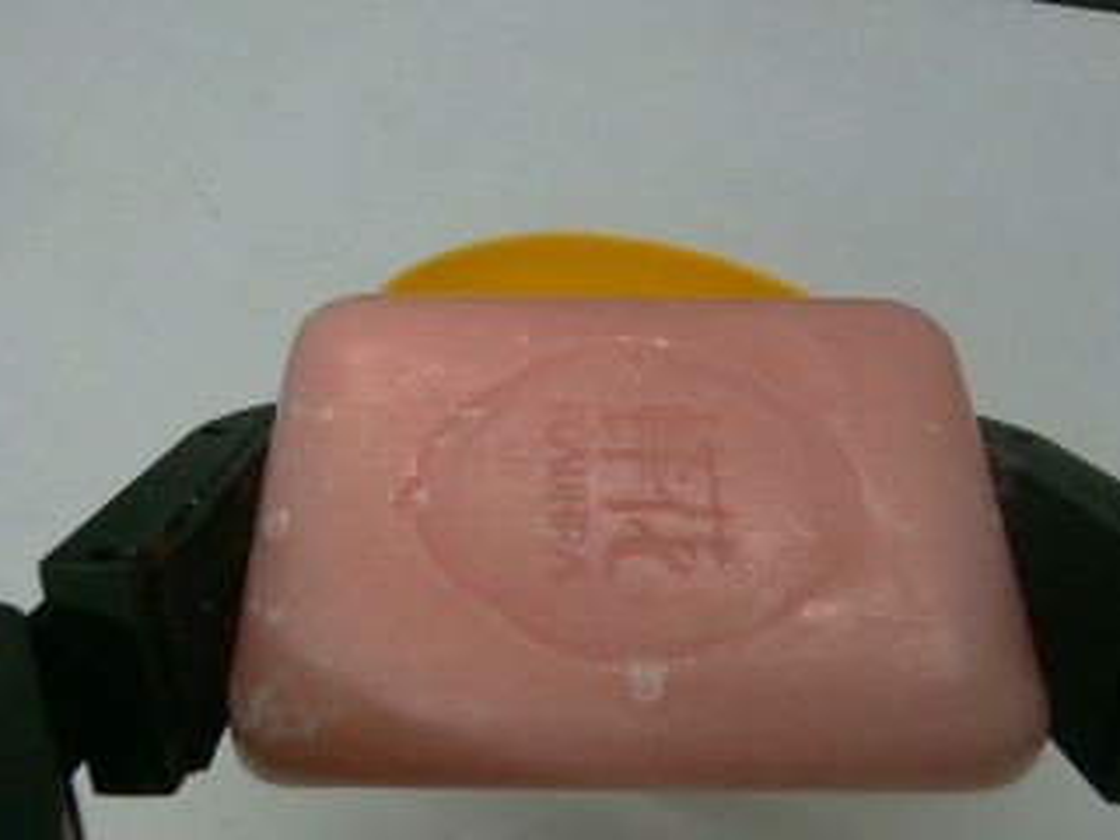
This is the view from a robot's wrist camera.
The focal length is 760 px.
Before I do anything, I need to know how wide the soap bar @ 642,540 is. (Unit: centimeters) about 5 cm
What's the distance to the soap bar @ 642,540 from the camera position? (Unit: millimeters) about 71 mm
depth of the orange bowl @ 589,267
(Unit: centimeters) about 17 cm
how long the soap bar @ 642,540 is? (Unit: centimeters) about 7 cm
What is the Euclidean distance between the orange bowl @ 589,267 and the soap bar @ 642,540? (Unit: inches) about 4 in
